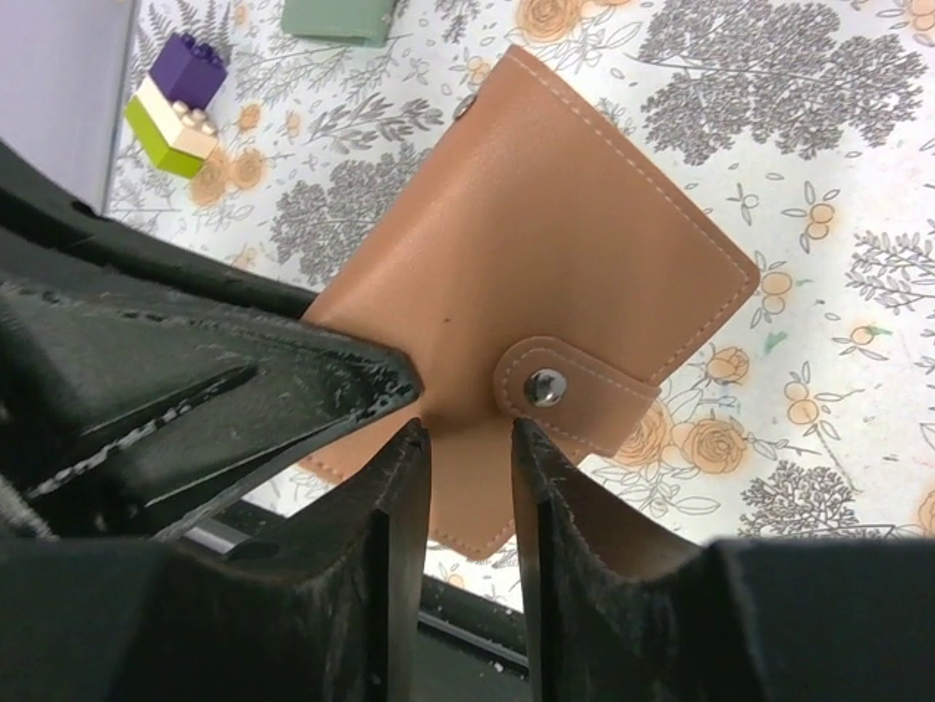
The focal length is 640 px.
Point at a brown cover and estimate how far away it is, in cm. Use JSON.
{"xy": [543, 260], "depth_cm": 13.8}
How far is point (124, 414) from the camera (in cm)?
13.3
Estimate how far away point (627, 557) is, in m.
0.072
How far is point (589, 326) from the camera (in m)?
0.145
